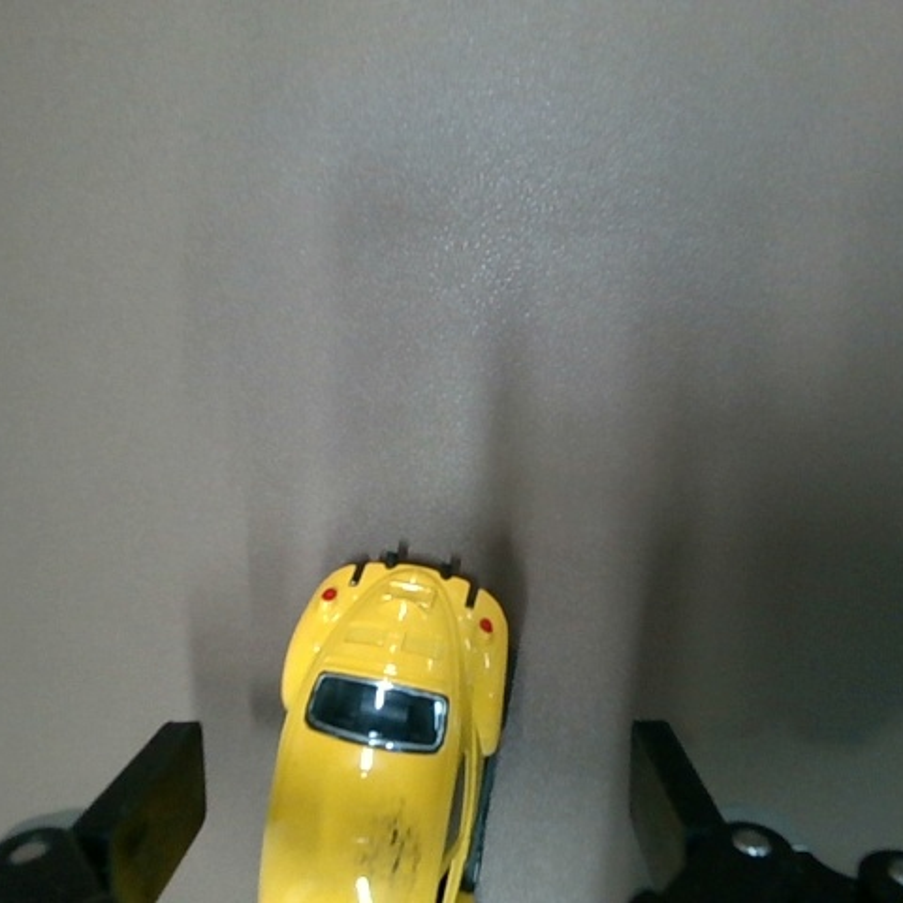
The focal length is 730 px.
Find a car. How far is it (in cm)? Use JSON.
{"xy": [392, 744], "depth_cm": 13.4}
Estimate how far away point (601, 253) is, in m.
0.14
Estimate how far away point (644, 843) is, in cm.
13.8
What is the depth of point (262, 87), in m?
0.14
